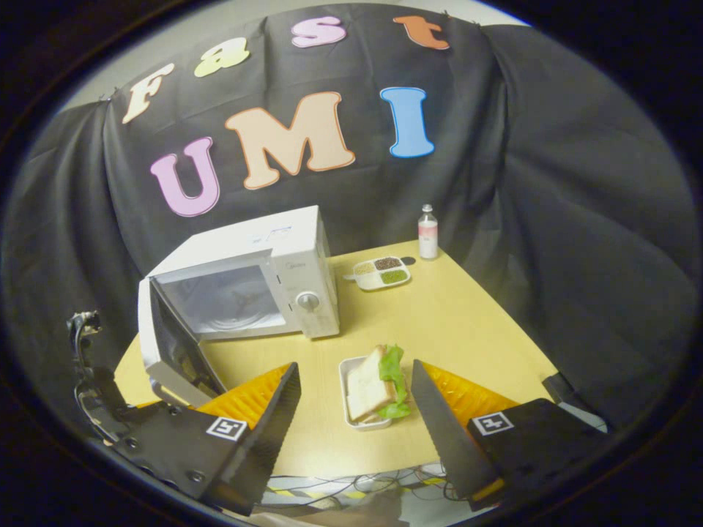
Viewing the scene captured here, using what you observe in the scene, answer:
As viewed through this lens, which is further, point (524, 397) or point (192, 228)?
point (192, 228)

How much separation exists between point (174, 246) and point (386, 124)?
36.43 inches

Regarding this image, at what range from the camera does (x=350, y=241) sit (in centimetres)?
84.6

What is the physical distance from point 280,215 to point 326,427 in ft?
1.889

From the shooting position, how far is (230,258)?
0.411 meters

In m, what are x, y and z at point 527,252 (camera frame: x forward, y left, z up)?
(0.758, -0.710, 0.059)

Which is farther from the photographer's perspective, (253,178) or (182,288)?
(253,178)

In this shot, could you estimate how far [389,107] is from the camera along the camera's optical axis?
57.9 cm

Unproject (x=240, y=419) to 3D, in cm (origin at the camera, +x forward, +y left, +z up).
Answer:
(7.0, 4.8, -7.5)

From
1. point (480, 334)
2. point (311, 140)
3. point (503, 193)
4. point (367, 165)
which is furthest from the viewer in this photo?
point (503, 193)

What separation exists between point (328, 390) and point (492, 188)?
3.132ft

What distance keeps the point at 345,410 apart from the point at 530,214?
0.909 metres

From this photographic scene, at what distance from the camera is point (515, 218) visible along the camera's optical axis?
2.504ft

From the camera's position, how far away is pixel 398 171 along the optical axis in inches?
28.40

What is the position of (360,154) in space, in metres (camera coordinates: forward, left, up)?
(0.672, -0.028, 0.391)

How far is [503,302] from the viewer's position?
0.982 metres

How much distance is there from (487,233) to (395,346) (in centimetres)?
81.8

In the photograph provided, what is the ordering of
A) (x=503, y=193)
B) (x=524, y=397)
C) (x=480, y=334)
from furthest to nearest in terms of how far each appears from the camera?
1. (x=503, y=193)
2. (x=480, y=334)
3. (x=524, y=397)

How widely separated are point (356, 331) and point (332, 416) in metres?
0.233

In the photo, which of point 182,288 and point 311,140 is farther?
point 311,140

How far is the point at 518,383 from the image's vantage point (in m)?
0.296

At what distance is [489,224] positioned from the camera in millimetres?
874

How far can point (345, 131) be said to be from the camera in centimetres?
61.9
